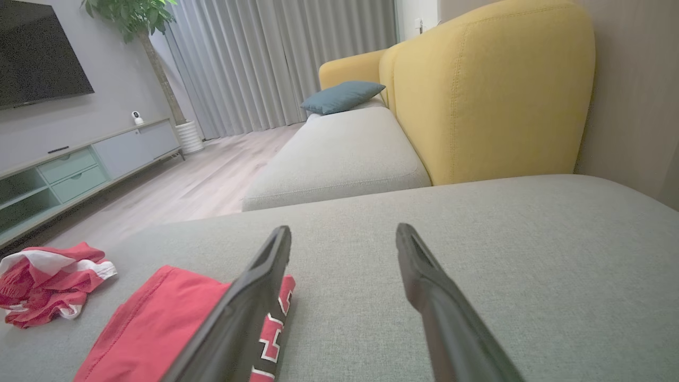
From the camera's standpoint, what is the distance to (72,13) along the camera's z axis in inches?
86.70

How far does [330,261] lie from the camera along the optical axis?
36.0 centimetres

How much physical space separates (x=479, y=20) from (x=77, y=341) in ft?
2.787

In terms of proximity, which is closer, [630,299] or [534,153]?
[630,299]

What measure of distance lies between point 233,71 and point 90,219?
103.38 inches

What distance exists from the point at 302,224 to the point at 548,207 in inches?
15.45

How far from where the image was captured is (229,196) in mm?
1756

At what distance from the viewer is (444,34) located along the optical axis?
587mm

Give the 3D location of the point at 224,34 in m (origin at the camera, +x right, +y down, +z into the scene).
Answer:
(-1.511, -2.311, 3.336)

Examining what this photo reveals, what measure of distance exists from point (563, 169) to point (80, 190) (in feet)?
9.202

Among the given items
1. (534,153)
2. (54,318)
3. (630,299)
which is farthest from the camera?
(534,153)

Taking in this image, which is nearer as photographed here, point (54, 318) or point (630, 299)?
point (630, 299)

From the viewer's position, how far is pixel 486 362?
0.057 meters

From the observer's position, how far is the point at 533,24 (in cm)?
46.7

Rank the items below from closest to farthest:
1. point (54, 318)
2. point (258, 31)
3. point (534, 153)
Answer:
point (54, 318)
point (534, 153)
point (258, 31)

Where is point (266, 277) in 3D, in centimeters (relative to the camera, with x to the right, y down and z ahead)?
(-2.3, 2.0, 8.1)

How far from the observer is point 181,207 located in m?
1.737

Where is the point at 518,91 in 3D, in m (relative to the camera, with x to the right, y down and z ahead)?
(0.358, -0.242, 0.512)

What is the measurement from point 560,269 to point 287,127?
3775mm

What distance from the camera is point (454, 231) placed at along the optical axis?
0.369 metres

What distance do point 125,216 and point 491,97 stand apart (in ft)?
7.314

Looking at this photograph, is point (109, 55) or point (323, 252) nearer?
point (323, 252)

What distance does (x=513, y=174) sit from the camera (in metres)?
0.595
